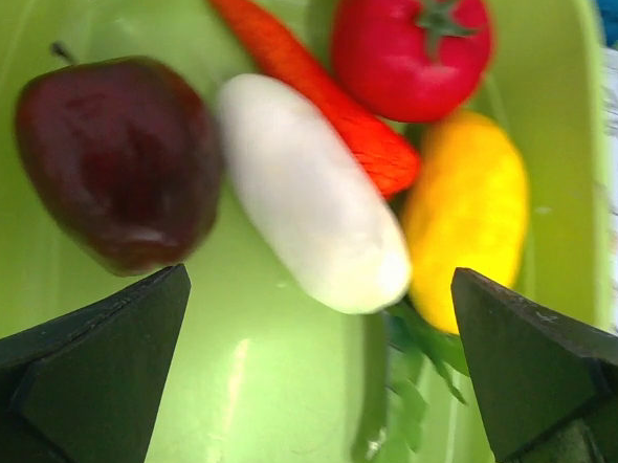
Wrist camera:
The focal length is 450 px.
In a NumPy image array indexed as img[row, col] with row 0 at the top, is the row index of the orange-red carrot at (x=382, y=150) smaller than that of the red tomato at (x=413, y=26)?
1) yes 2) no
2
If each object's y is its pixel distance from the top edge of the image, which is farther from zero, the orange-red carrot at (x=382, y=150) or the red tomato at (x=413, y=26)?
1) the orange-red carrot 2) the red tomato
1
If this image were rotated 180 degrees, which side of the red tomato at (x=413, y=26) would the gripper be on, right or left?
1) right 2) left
1
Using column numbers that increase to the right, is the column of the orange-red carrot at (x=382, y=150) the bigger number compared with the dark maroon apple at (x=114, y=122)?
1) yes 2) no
1
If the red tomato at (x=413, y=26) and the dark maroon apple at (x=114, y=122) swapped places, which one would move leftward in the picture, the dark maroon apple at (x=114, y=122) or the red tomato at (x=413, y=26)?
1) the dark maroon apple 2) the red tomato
2
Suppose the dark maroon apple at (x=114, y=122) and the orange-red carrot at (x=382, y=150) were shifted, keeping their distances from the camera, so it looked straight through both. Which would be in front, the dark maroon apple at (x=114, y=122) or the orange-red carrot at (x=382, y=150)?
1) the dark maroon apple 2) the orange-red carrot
1
